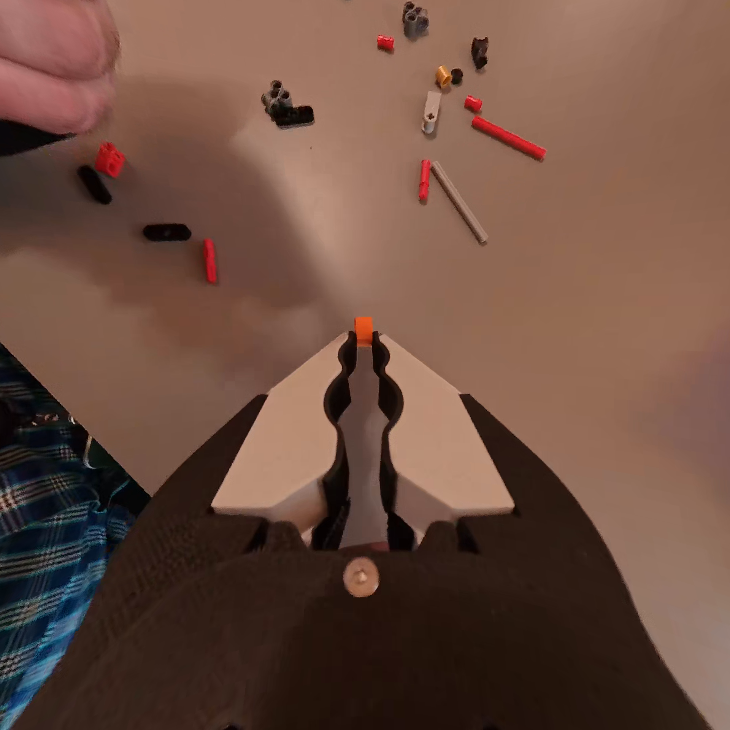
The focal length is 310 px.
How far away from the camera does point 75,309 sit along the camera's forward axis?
162 millimetres

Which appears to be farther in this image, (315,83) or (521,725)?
(315,83)

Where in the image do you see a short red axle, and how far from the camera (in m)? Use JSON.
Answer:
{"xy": [424, 180], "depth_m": 0.175}

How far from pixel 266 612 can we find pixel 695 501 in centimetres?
22.7

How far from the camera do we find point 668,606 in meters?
0.15

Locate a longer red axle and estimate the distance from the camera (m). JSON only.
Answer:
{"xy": [508, 138], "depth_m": 0.182}

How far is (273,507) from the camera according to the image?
6.3 centimetres

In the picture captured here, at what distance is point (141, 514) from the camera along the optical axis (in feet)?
0.20

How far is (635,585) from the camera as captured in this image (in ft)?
0.51

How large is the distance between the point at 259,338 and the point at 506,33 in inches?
9.80

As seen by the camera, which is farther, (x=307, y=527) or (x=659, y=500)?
(x=659, y=500)

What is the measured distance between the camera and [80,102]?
0.379 feet

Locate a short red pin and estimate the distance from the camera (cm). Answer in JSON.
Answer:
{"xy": [210, 261], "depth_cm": 16.2}

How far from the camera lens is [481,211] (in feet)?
0.59

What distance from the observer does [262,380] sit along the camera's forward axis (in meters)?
0.16

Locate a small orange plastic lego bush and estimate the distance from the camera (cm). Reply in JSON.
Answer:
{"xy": [363, 330], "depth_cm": 14.5}

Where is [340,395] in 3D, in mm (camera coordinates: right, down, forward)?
(-8, 10, 101)

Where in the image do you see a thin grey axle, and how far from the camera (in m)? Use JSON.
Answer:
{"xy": [459, 200], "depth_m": 0.176}

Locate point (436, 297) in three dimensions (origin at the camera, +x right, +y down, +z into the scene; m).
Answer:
(0.040, -0.038, 0.172)

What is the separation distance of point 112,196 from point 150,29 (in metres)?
0.11

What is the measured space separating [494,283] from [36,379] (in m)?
0.26

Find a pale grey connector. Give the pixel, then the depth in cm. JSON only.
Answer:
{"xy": [431, 112], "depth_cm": 17.8}

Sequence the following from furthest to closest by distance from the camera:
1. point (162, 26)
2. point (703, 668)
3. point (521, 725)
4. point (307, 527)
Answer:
point (162, 26), point (703, 668), point (307, 527), point (521, 725)
